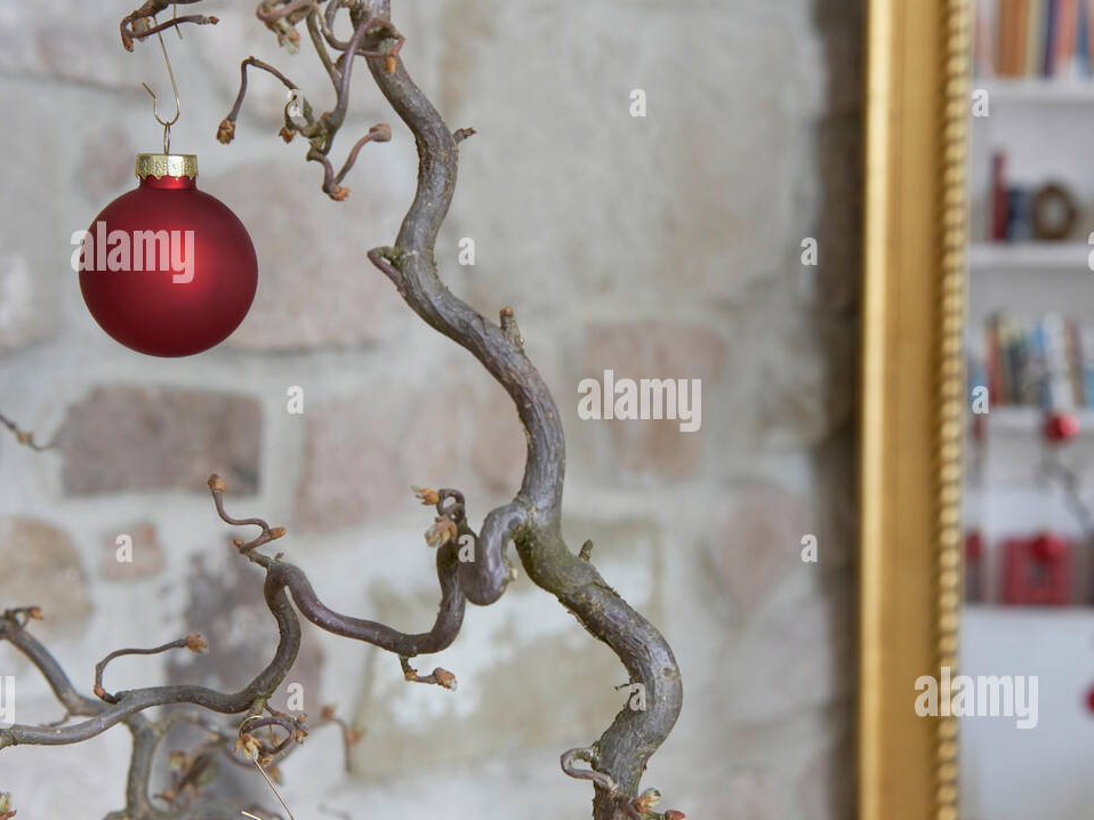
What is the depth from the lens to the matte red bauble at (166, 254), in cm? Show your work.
Opposite edges: (166, 153), (166, 358)
Physical size across the view ≈ 7.2 cm
Size in the image = 358 - 153 = 205 px
Focal length ≈ 1250 px
Depth = focal length · physical size / size in the image = 1250 · 7.2 / 205 = 43.9 cm
